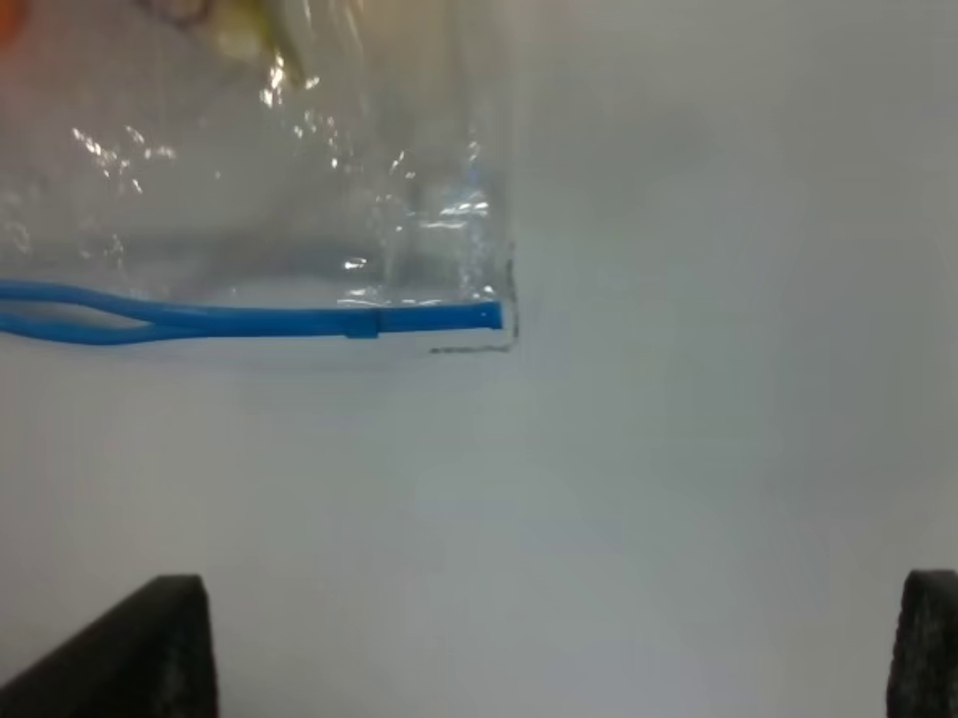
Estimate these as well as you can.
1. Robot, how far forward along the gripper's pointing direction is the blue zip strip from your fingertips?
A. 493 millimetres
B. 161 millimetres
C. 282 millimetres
C
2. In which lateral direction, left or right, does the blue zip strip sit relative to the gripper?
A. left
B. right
A
